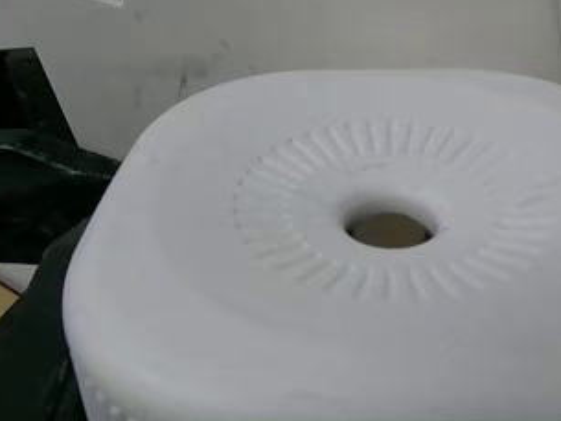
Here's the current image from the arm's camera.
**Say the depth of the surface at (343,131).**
It's 8.0 cm away.

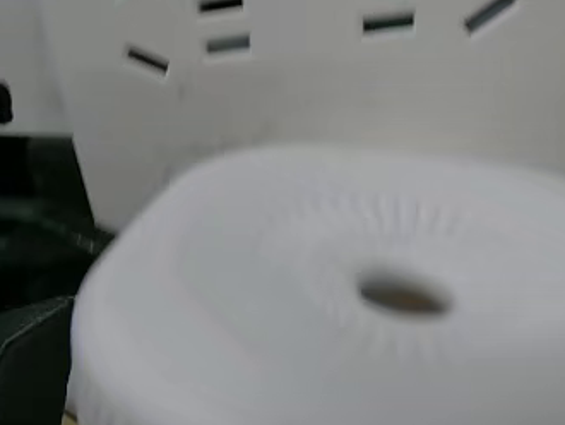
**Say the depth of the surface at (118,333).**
It's 6.6 cm away.

